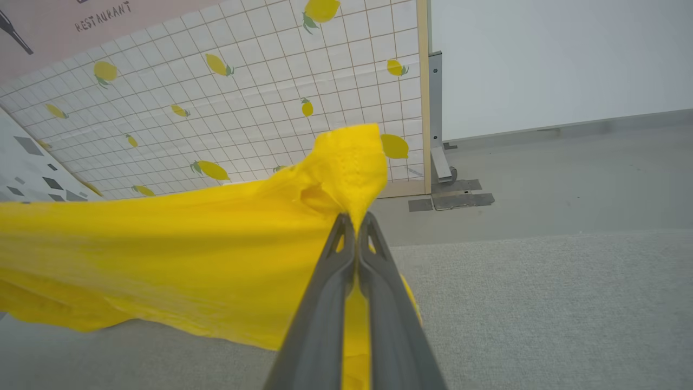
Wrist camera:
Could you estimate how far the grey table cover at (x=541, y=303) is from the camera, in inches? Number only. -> 9.6
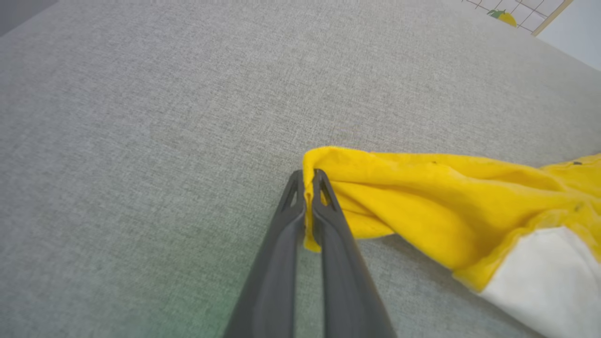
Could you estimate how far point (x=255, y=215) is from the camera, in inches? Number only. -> 4.4
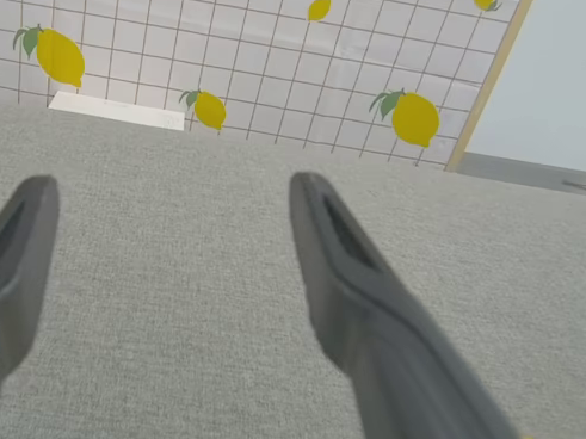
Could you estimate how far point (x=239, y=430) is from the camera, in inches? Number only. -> 9.2
